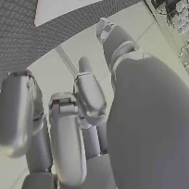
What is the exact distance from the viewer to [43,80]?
37.36 inches

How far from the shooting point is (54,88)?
0.974 meters

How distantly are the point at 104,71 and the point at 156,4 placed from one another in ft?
4.249

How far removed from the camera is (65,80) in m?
0.999

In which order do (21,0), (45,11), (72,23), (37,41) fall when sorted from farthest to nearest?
(72,23) > (37,41) > (45,11) > (21,0)

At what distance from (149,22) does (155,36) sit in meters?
0.142

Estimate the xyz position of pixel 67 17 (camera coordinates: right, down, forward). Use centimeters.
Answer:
(-6.1, -12.6, 24.2)

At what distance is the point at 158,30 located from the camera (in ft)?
3.898

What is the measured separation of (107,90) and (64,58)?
16.08 inches

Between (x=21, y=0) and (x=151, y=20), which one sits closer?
(x=21, y=0)

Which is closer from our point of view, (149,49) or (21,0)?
(21,0)

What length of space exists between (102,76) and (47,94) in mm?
475

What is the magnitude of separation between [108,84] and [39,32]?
36.22 inches

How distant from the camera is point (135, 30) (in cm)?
117.4

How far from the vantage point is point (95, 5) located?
0.945ft

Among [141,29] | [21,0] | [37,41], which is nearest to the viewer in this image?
[21,0]

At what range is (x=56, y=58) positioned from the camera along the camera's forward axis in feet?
3.173

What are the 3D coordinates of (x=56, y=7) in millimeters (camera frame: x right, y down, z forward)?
(-64, -108, 179)

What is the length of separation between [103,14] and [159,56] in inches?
41.68

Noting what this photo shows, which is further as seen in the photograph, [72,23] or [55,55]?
[55,55]

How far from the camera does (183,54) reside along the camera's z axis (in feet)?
7.953

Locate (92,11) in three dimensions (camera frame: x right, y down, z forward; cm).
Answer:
(-1.2, -17.4, 30.5)

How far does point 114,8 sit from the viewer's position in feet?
1.406
